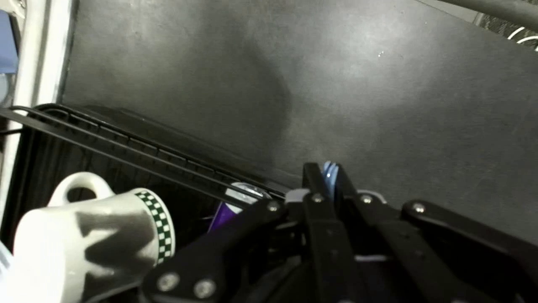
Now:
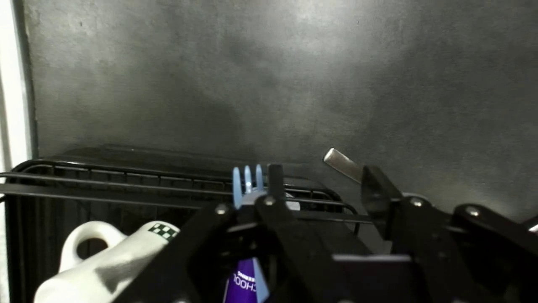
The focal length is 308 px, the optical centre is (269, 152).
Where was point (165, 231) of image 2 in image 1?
[149, 199]
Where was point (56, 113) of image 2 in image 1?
[86, 69]
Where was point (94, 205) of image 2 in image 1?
[95, 159]
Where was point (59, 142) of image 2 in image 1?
[82, 95]
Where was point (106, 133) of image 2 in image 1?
[124, 98]
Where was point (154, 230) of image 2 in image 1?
[140, 195]
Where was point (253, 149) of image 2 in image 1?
[252, 148]
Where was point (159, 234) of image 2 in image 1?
[142, 200]
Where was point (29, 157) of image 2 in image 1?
[53, 101]
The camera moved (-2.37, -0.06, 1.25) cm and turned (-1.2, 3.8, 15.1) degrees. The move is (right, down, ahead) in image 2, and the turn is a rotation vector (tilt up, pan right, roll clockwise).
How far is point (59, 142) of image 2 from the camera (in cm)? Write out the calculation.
Same point in image 1: (82, 95)
Lens distortion: small
With the camera's turn undone = (82, 95) rotated by (1.2, -3.8, -15.1) degrees = (43, 142)
Shift in x = 43 - 59 = -16 px
Pixels from centre = 43 - 269 = -226 px
Depth = (focal length * move right - pixels from centre * move ahead) / shift = (308 * (-2.37) - (-226) * 1.25) / (-16) = (-729.96 - (-282.5)) / (-16) = -447.46 / (-16) = 28.0 cm
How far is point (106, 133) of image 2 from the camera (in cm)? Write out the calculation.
Same point in image 1: (124, 98)
Lens distortion: small
With the camera's turn undone = (124, 98) rotated by (1.2, -3.8, -15.1) degrees = (88, 133)
Shift in x = 88 - 106 = -18 px
Pixels from centre = 88 - 269 = -181 px
Depth = (focal length * move right - pixels from centre * move ahead) / shift = (308 * (-2.37) - (-181) * 1.25) / (-18) = (-729.96 - (-226.25)) / (-18) = -503.71 / (-18) = 28.0 cm
